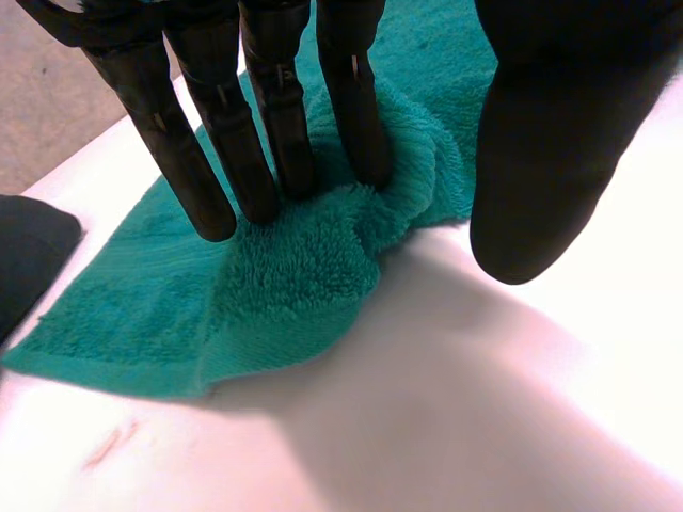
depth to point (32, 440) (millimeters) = 196
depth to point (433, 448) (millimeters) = 116
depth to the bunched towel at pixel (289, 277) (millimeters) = 136
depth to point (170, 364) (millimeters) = 183
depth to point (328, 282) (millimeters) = 134
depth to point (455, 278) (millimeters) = 149
